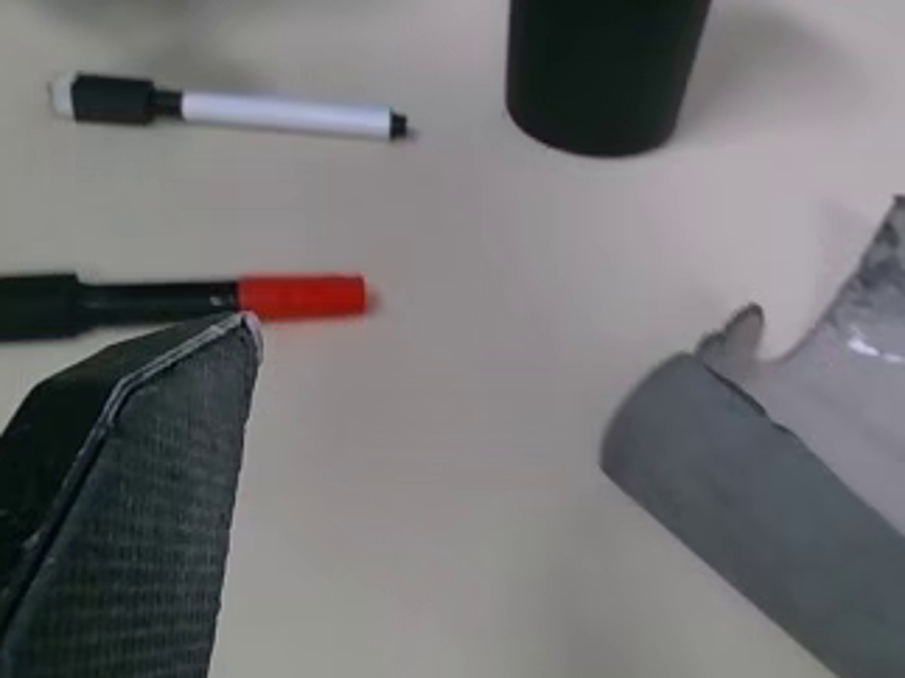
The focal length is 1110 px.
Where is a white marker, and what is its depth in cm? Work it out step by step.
Position in the image: (88, 99)
Edge pixels: (51, 96), (408, 121)
Size in the image = sqrt((408 - 51)^2 + (121 - 96)^2) = 358 px
Real size ≈ 10.9 cm
Depth = focal length * real size / size in the image = 1110 * 10.9 / 358 = 33.8 cm
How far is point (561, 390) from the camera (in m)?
0.270
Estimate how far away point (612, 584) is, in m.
0.227
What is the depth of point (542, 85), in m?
0.341
